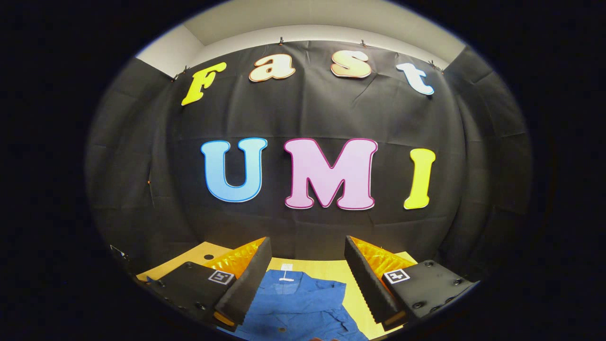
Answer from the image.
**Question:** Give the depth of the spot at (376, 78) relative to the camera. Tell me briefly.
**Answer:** The depth is 49.7cm.

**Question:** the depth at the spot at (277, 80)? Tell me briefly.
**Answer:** Roughly 55.1cm.

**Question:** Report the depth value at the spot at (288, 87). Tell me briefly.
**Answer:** Roughly 54.9cm from the viewpoint.

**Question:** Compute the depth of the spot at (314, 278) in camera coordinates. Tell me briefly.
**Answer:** About 47.8cm from the camera.

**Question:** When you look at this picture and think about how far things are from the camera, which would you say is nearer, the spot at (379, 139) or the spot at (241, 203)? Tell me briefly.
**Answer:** the spot at (379, 139)

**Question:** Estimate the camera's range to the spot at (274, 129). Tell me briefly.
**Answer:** The spot at (274, 129) sits about 57.4cm away.

